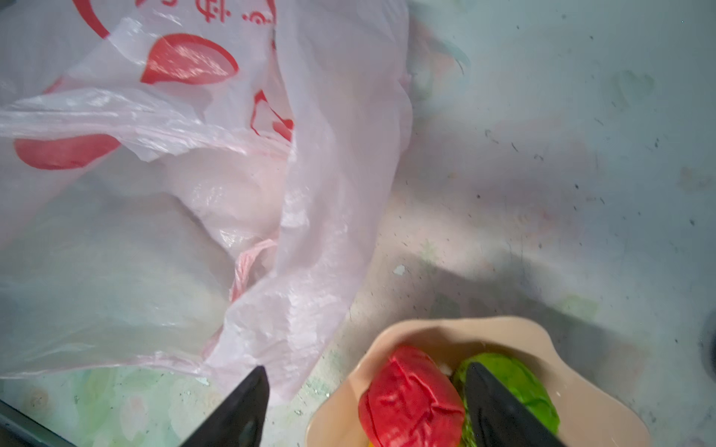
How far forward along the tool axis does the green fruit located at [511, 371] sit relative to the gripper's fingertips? 6.1 centimetres
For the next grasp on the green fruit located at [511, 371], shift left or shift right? right
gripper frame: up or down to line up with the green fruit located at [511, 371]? down
